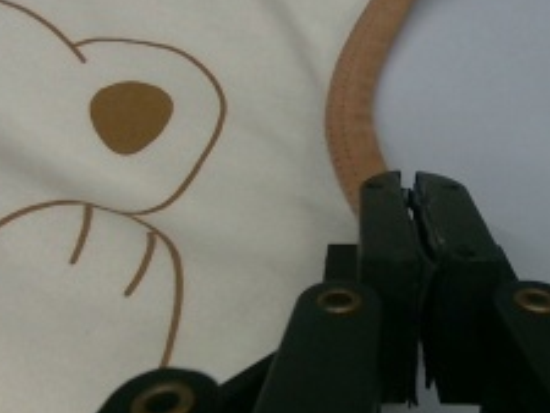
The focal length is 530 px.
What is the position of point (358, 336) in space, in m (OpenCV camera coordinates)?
(0.010, 0.015, 0.063)

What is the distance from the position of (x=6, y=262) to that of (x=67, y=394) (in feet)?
0.11

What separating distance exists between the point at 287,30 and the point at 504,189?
0.08 m

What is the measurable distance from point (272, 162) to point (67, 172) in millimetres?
49

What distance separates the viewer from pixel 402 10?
15.4 centimetres

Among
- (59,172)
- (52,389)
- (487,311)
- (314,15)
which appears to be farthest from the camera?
(314,15)

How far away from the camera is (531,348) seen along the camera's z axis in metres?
0.06

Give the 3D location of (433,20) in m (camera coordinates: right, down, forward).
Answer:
(0.049, -0.057, 0.155)

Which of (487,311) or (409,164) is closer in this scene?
(487,311)

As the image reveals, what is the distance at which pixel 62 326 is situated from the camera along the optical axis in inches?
4.73

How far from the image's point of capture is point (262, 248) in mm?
125

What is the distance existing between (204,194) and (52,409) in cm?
5.3

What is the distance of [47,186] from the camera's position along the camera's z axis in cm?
13.7

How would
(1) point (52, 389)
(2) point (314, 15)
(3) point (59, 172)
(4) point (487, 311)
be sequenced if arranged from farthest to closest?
(2) point (314, 15)
(3) point (59, 172)
(1) point (52, 389)
(4) point (487, 311)

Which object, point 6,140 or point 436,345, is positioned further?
point 6,140

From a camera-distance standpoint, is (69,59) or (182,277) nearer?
(182,277)

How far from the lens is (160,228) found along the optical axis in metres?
0.13

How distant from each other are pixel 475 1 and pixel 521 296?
124 millimetres

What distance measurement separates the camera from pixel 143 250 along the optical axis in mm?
127

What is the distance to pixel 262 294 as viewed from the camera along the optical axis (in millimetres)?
120

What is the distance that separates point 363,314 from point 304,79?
0.09 m

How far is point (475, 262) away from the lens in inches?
2.78

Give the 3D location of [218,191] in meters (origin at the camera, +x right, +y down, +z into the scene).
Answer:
(-0.013, -0.004, 0.133)
